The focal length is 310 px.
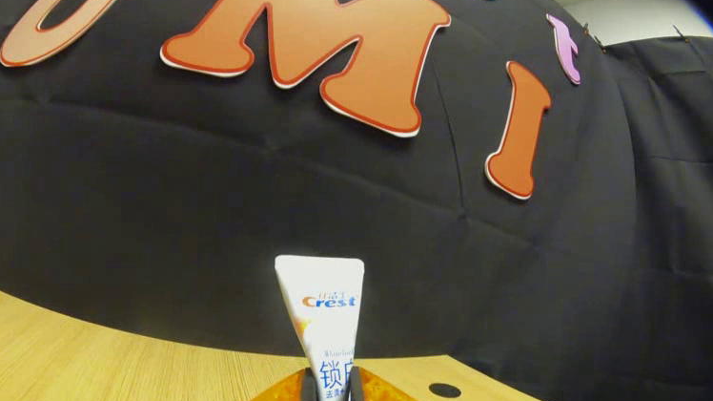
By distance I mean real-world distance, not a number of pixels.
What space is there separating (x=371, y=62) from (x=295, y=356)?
0.536 meters

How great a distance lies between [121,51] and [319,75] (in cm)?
28.1

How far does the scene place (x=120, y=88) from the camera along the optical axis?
27.6cm

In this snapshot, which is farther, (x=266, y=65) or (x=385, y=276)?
(x=385, y=276)

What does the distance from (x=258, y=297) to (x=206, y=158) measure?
0.220 m

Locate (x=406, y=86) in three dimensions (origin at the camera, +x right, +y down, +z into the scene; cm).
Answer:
(7.8, -20.2, 44.0)

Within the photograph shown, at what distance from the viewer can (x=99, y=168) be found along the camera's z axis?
0.277 meters

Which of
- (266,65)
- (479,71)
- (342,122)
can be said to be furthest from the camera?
(479,71)

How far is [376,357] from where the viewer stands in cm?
46.6

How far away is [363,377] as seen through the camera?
0.115 m

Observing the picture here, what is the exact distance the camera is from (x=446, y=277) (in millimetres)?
504

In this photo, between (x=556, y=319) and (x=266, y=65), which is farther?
(x=556, y=319)

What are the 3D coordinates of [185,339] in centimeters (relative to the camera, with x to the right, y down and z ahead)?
(-24.1, 21.5, 33.9)

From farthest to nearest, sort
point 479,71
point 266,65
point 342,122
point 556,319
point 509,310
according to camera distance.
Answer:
point 556,319 → point 509,310 → point 479,71 → point 342,122 → point 266,65

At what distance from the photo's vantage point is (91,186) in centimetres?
27.3

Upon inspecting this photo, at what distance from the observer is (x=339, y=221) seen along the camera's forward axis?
0.420 meters

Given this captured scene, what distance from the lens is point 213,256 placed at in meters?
0.350

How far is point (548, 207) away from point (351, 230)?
19.80 inches

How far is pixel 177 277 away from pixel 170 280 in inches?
0.47

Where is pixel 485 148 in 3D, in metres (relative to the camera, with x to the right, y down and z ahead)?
(0.235, -0.113, 0.518)

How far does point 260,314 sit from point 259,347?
2.60 inches

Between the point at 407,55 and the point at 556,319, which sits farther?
the point at 556,319

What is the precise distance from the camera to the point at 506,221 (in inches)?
21.97
